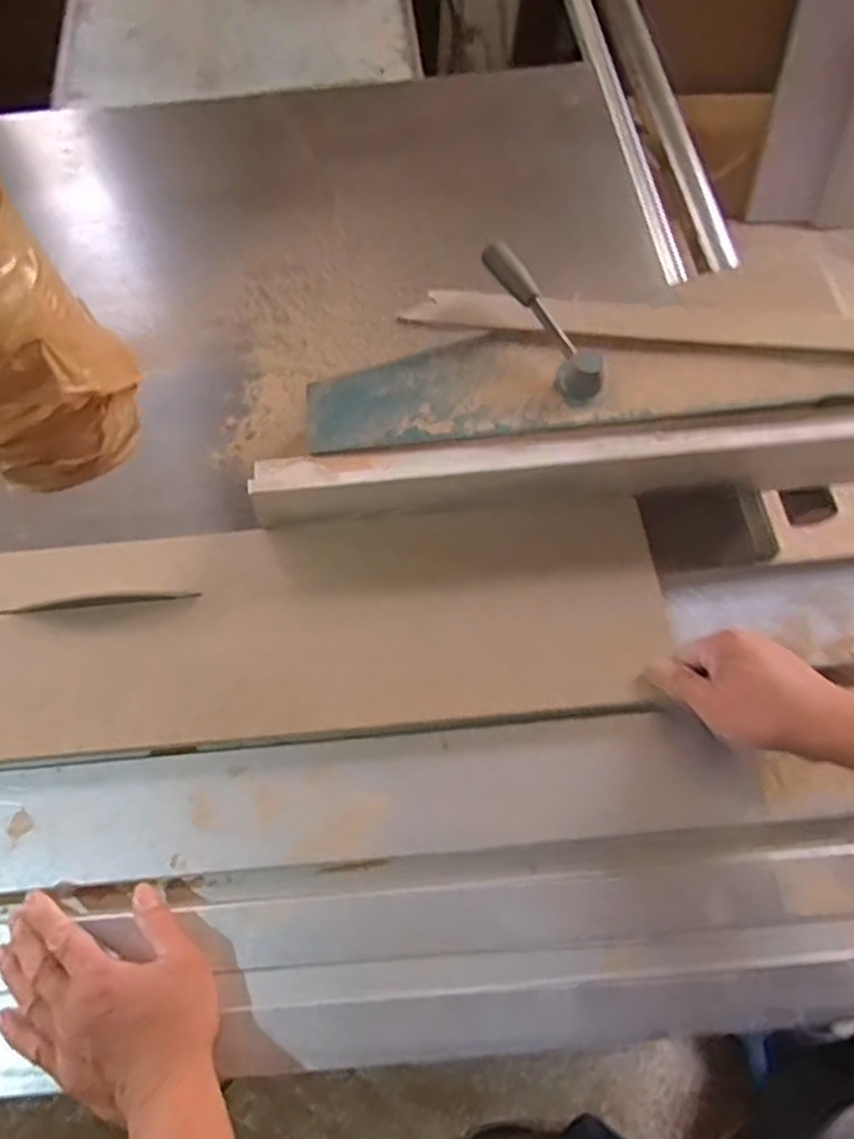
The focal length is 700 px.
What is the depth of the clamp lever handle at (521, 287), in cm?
59.1
